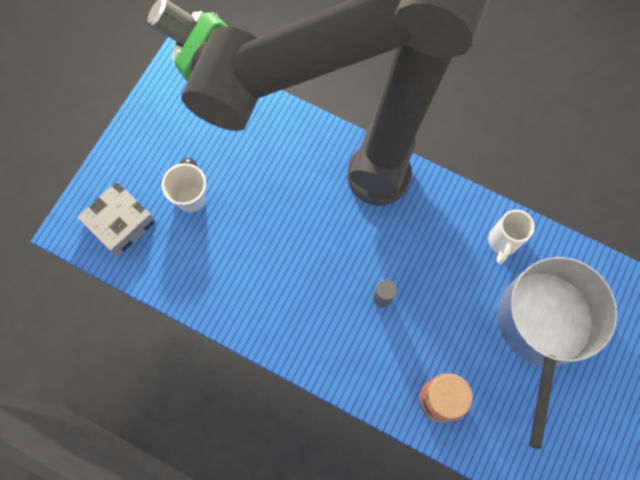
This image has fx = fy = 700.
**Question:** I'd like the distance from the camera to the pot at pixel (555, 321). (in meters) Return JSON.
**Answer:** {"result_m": 1.42}

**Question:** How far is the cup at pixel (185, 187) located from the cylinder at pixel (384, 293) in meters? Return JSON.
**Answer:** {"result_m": 0.49}

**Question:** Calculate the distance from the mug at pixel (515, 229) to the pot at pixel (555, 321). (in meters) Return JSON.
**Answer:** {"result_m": 0.21}

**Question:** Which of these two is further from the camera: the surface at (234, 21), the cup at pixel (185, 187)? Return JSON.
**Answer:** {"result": "surface at (234, 21)"}

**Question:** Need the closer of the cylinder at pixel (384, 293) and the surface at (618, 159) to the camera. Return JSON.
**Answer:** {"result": "cylinder at pixel (384, 293)"}

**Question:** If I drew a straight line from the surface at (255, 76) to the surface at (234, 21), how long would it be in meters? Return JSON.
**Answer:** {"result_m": 1.66}

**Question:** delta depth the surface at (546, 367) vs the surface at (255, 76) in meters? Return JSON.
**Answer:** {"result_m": 0.30}

